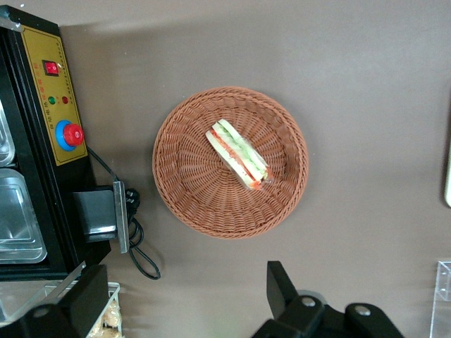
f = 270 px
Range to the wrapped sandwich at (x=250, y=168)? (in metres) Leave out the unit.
0.442

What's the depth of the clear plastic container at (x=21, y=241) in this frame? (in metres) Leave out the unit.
0.520

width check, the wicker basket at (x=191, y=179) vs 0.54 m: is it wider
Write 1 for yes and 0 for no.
0

